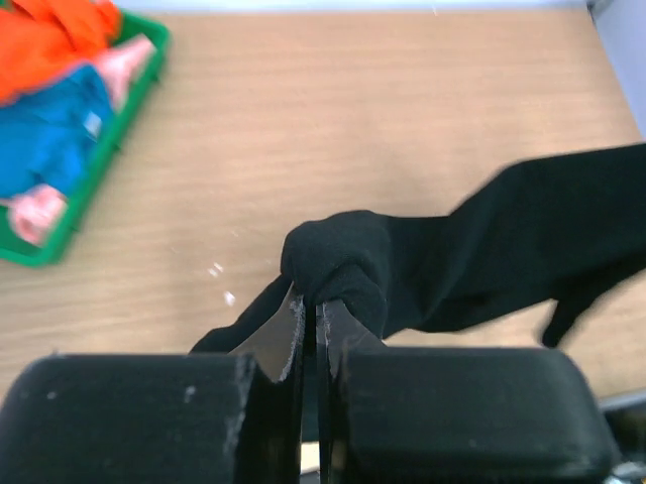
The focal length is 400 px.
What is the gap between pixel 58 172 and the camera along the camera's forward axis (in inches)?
18.27

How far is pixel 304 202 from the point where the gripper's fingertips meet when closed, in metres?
0.434

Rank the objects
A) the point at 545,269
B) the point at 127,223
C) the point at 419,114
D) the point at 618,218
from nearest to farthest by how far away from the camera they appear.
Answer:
the point at 618,218 → the point at 545,269 → the point at 127,223 → the point at 419,114

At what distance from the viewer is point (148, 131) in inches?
22.53

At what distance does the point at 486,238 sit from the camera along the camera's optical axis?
0.358 m

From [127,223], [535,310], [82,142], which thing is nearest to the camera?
[82,142]

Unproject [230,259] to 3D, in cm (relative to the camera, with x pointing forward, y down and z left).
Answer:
(53.6, 2.1, 12.6)

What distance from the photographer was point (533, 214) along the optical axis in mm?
347

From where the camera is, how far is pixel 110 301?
1.631ft

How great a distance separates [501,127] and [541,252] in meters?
0.396

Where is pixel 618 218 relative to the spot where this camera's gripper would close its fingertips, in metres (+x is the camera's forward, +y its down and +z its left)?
(0.169, -0.039, -0.242)

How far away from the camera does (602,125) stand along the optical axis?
0.705m

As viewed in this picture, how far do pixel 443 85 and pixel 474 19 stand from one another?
17.8cm

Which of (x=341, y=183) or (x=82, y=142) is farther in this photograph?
(x=341, y=183)

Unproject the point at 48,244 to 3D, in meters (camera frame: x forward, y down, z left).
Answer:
(0.451, 0.000, 0.316)

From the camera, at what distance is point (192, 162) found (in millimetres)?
568

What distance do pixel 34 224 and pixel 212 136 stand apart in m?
0.254

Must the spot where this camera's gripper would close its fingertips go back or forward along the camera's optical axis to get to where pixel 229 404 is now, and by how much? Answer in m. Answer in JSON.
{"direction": "back", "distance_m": 0.117}

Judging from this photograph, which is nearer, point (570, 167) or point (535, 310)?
point (570, 167)

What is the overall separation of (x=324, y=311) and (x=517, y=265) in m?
0.297

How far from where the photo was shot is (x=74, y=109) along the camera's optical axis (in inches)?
19.00

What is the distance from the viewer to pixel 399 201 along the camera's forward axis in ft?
1.965

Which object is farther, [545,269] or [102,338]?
[102,338]

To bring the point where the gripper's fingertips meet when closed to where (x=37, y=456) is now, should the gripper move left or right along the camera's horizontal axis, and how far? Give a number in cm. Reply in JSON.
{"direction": "left", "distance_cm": 1.8}

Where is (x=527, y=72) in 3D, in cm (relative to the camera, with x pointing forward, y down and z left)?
(71.6, -31.4, -37.1)

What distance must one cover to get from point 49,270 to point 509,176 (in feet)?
1.775

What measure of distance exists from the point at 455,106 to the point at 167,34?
46.4 centimetres
